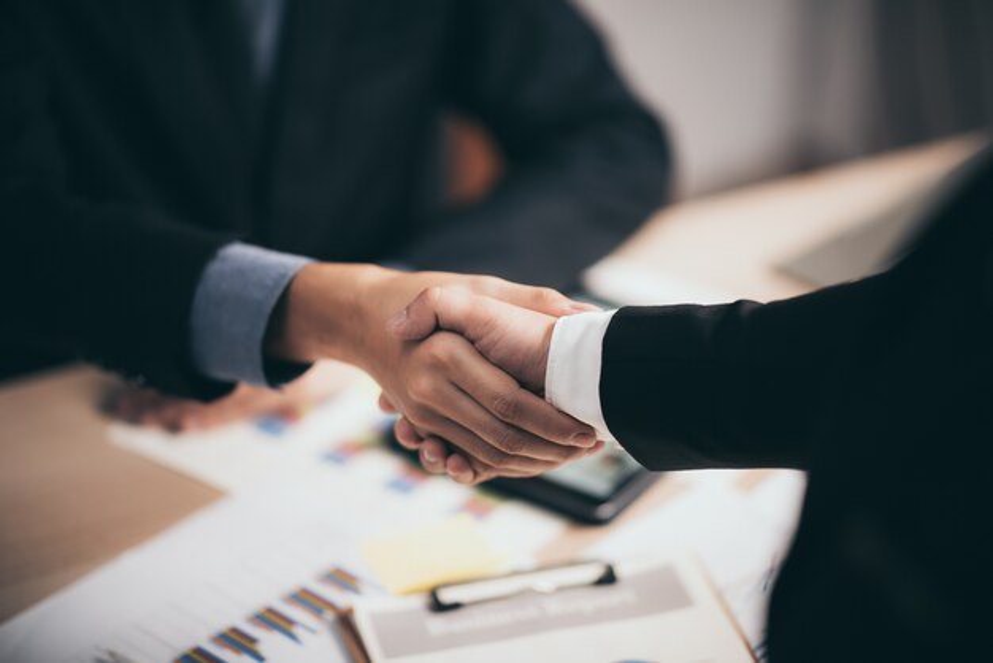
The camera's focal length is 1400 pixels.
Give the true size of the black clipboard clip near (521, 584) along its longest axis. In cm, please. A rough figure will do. around 11 centimetres
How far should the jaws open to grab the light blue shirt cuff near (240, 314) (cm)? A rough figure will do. around 9 centimetres
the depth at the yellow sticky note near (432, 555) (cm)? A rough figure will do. around 91 centimetres
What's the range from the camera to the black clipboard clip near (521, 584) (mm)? around 863 millimetres
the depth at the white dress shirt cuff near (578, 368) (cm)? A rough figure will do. around 90 centimetres
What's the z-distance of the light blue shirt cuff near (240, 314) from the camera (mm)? around 975 millimetres
